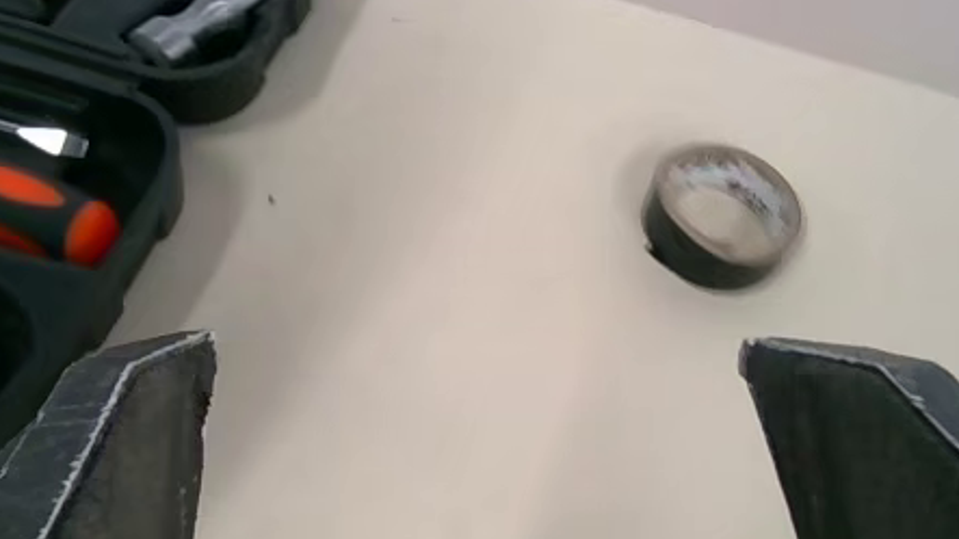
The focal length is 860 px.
1. Is the tape roll closer to the left or right edge of the photo?
Right
2. With sorted(objs, key=lambda o: -o.x), would the tape roll appear after or before a detection at the image's centre column?
Before
